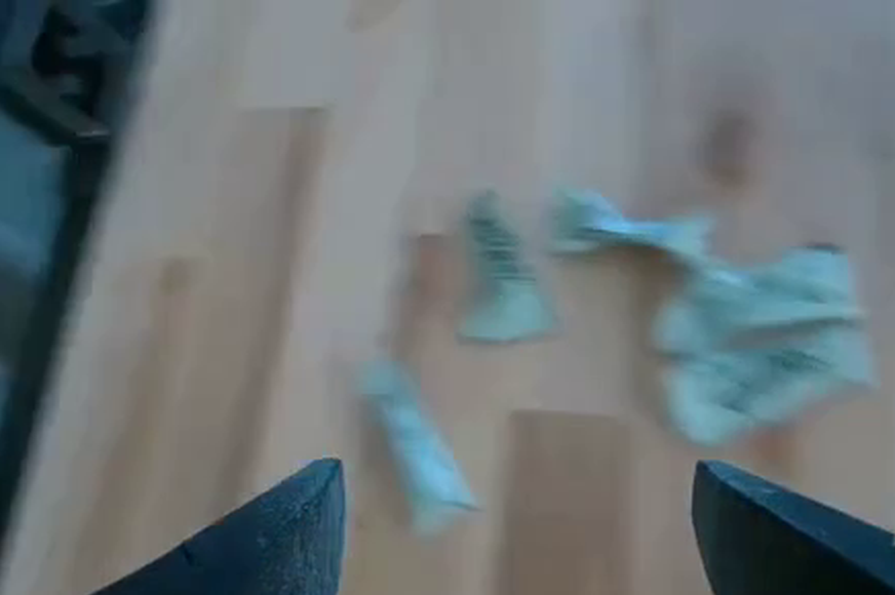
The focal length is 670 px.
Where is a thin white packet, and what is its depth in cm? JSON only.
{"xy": [442, 501], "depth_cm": 21.9}
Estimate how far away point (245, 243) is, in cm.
26.6
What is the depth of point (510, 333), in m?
0.232
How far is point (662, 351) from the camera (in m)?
0.220
